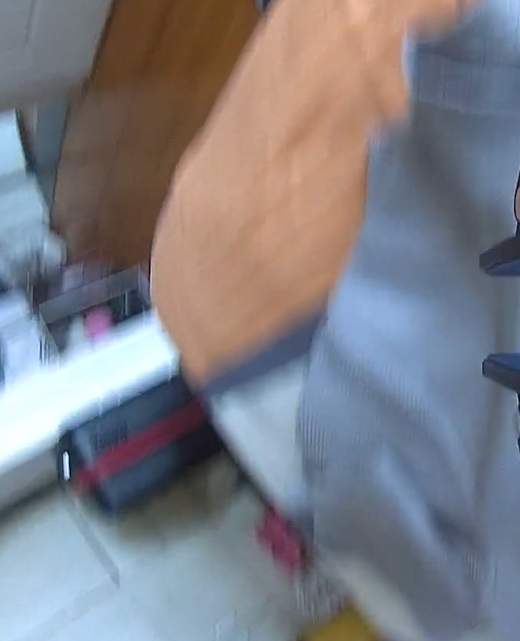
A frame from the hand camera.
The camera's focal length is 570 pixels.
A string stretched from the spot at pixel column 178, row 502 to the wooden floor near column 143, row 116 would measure 123.9 centimetres.
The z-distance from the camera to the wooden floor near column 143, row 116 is 143.3 centimetres.
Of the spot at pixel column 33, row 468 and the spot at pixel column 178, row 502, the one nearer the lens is the spot at pixel column 33, row 468.
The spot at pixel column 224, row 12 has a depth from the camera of 100.5 centimetres.
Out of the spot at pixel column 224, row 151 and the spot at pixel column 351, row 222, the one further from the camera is the spot at pixel column 224, row 151.
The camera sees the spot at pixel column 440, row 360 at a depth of 27.6 centimetres.
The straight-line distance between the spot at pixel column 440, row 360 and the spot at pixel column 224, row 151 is 21.4 centimetres.
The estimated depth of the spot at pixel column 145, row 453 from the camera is 109.8 centimetres.
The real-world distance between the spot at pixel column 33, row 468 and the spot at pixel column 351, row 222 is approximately 134.1 centimetres.
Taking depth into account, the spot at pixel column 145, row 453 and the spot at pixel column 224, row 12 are 86.8 centimetres apart.
